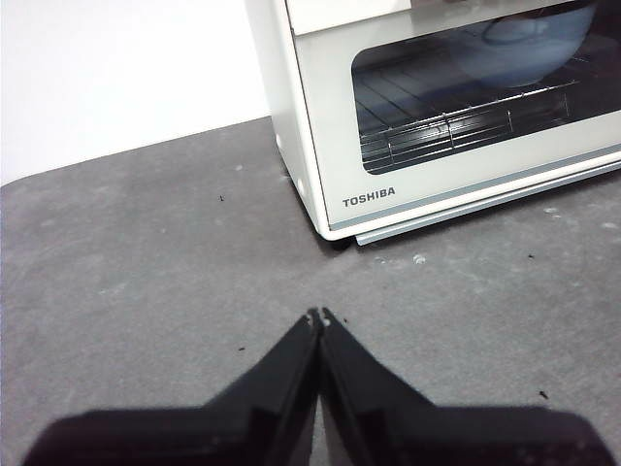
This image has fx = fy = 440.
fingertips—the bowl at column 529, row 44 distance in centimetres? 28.4 cm
